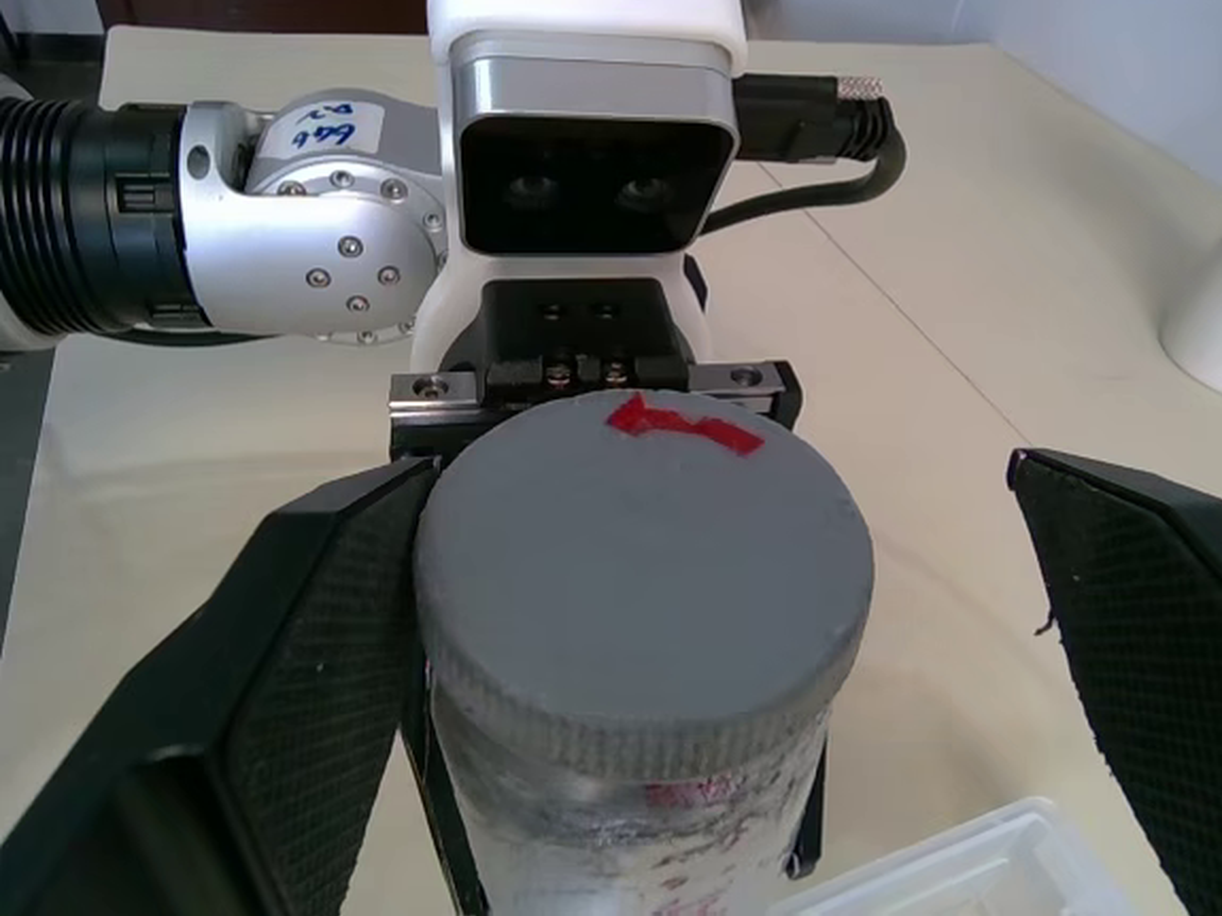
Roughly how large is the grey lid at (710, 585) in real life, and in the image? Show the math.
Physical size ~ 4.3 cm
Edges: (417, 585), (870, 585)
Apparent size = 870 - 417 = 453 px
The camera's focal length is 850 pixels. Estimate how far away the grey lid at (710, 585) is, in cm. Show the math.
Distance = focal length * physical size / apparent size = 850 * 4.3 / 453 = 8.1 cm
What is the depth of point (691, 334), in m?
0.172
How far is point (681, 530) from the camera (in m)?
0.084
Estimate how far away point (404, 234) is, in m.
0.193
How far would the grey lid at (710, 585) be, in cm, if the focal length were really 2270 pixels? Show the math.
Distance = focal length * physical size / apparent size = 2270 * 4.3 / 453 = 21.5 cm
